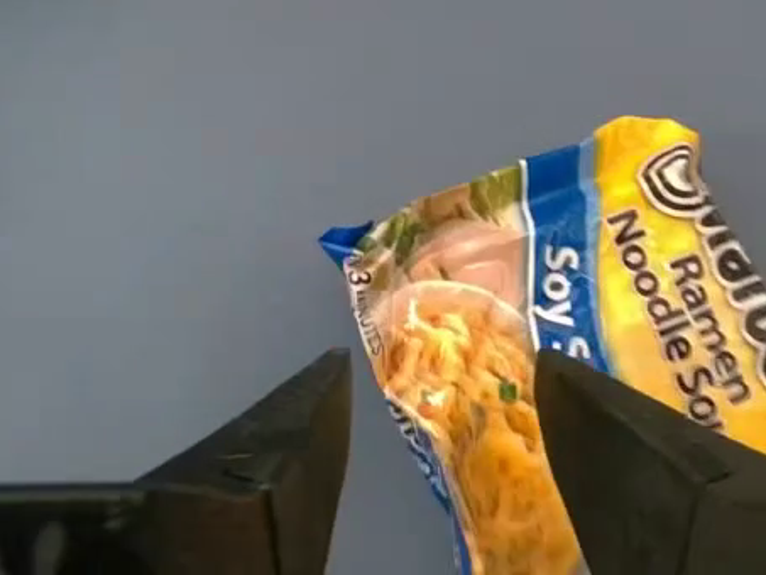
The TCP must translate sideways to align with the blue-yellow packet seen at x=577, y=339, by 34 millimeters right.
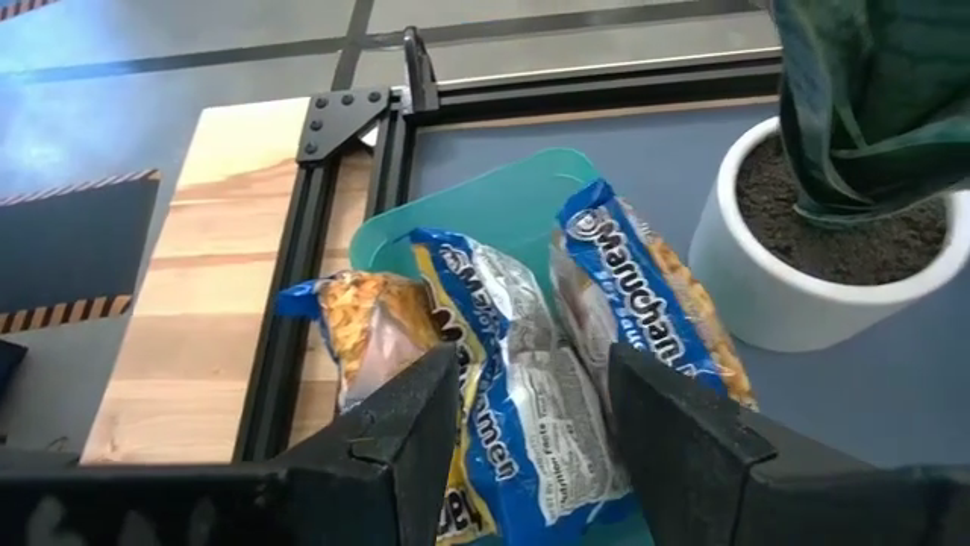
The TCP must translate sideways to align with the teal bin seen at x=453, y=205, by 29 millimeters left.
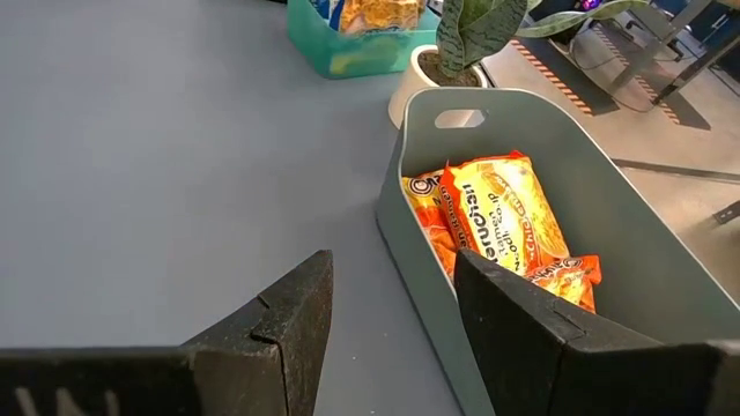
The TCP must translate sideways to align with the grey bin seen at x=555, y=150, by 165 millimeters right.
